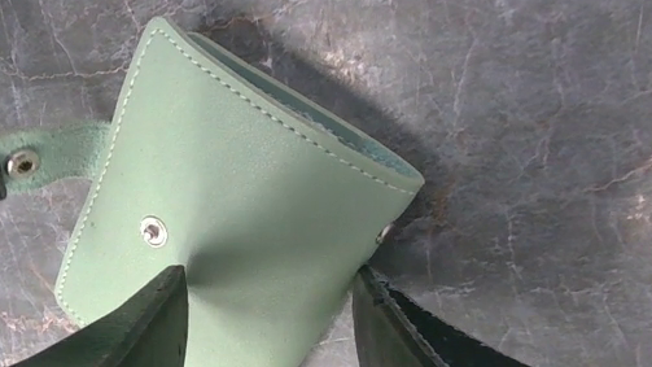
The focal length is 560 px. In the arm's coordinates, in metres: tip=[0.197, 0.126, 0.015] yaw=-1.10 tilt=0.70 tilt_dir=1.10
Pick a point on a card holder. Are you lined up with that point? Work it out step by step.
Card holder: pixel (249, 187)
Going straight down, the gripper lands at: (271, 276)
Offset right in the image: about -0.001 m
Offset up in the image: about 0.026 m
Image right, in the arm's axes = (cos(yaw), sin(yaw)) = (cos(-1.10), sin(-1.10)) = (0.454, -0.891)
Image up, in the arm's axes = (-sin(yaw), cos(yaw)) = (0.891, 0.454)
Move = offset right * image right + offset up * image up = -0.001 * (0.454, -0.891) + 0.026 * (0.891, 0.454) = (0.023, 0.013) m
Target = tip + move = (0.197, 0.126) + (0.023, 0.013) = (0.220, 0.139) m
Distance to move = sqrt(0.023^2 + 0.013^2) = 0.026 m
Lined up (within 0.02 m)? 0.026 >= 0.02, so no
